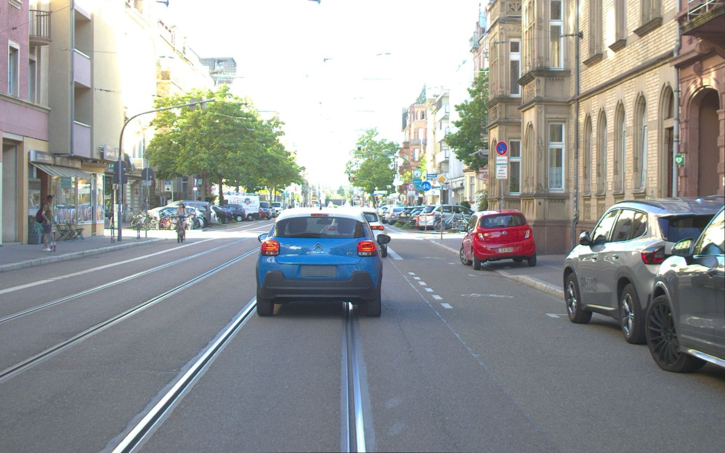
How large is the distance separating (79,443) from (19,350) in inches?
216

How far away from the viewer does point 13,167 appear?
137 feet

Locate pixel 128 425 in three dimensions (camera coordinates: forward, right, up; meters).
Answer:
(8.91, -1.60, -1.39)

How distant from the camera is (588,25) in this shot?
37.6 m

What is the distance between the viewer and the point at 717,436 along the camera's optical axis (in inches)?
344

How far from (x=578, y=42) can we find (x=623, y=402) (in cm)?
2950

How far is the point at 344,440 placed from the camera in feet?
27.8

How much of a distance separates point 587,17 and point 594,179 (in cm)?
484

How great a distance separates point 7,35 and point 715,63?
24.7 m

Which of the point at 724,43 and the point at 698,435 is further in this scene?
the point at 724,43

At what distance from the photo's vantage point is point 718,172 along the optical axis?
25.9m

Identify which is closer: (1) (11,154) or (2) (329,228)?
(2) (329,228)

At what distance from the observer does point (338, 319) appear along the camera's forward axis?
56.4ft

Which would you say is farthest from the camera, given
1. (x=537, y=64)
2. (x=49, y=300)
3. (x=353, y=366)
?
(x=537, y=64)

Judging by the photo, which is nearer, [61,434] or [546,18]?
[61,434]

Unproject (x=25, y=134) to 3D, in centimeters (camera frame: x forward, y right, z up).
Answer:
(4342, -1121, 292)

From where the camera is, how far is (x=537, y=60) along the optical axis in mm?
41260

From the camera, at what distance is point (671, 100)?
27.9m

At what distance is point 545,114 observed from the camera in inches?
1539

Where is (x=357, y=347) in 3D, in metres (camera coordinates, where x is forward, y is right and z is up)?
(14.38, -0.03, -1.38)

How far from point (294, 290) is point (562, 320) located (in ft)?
12.7

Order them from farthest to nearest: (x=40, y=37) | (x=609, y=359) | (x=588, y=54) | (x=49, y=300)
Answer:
1. (x=40, y=37)
2. (x=588, y=54)
3. (x=49, y=300)
4. (x=609, y=359)

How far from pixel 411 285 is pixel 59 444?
17.1m
